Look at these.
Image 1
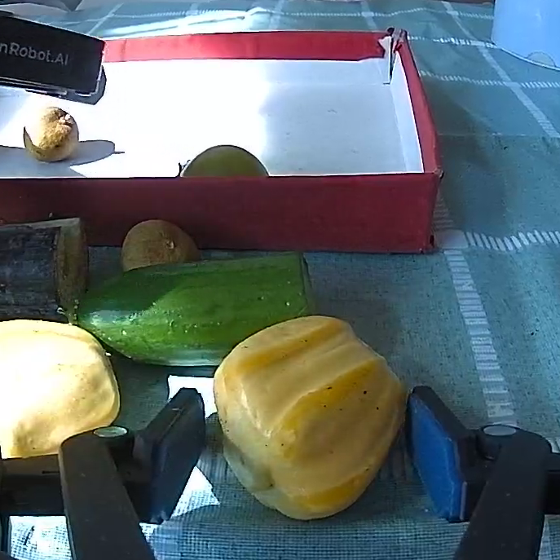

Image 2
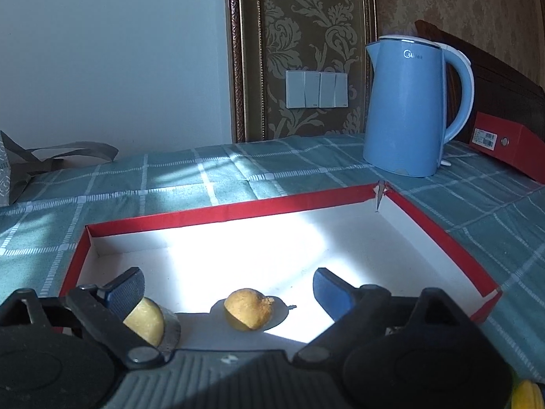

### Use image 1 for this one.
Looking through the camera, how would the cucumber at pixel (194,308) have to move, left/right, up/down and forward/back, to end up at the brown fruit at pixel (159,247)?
Left: 1.8 centimetres, up: 1.8 centimetres, forward: 3.2 centimetres.

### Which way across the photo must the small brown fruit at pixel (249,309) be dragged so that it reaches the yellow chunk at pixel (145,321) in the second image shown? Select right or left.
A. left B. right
A.

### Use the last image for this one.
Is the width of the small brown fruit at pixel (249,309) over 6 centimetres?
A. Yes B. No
B.

